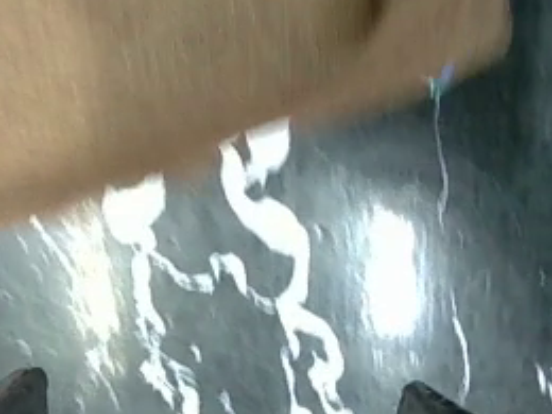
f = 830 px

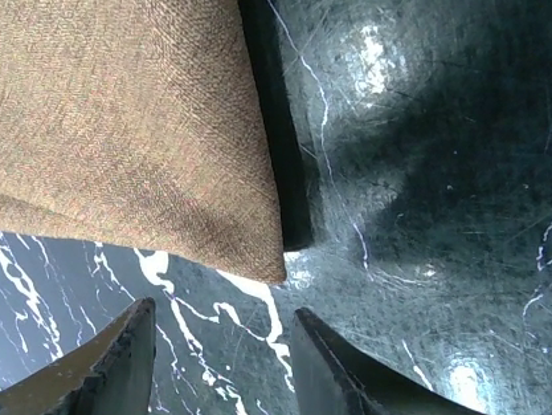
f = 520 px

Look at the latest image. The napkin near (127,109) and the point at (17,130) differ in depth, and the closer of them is the napkin near (127,109).
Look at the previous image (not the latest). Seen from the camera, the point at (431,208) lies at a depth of 10.0 inches.
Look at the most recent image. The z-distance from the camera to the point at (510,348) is 5.7 inches.
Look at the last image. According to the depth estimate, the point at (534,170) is 4.8 inches from the camera.
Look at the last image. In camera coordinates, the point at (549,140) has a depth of 4.7 inches.
